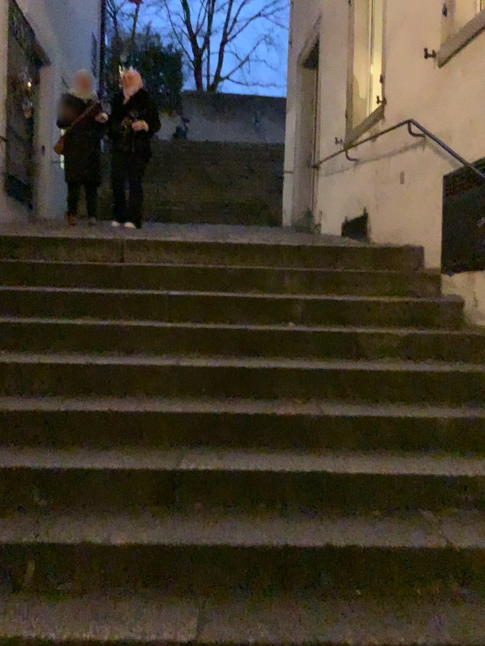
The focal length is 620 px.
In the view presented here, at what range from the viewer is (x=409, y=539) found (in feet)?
7.23

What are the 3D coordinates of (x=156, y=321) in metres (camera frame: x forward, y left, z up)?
(3.42, 0.47, 0.01)

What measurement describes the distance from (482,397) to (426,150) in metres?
1.88

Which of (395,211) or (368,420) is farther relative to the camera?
(395,211)

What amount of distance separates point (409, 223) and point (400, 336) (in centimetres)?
129

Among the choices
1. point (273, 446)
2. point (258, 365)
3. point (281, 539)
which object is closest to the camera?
point (281, 539)

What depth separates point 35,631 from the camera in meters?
1.84

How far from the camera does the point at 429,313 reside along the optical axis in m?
3.62

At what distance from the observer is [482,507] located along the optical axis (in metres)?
2.37

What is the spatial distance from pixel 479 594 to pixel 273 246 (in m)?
2.64

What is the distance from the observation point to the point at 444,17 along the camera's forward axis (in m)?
4.08

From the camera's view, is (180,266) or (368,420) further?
(180,266)

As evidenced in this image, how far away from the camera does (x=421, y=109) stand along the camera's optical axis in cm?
429

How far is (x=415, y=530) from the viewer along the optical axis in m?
2.26

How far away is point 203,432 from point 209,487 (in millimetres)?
318

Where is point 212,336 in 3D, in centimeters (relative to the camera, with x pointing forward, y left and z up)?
(335, 16, -7)

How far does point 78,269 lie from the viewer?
389cm

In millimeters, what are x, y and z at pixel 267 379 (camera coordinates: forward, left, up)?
(3067, -123, -282)

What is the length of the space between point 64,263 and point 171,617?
8.43 feet

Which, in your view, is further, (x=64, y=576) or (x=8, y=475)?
(x=8, y=475)

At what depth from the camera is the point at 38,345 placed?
3266 millimetres

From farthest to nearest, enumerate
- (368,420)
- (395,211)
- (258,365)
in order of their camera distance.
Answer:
(395,211) → (258,365) → (368,420)

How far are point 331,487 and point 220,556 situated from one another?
1.80 ft
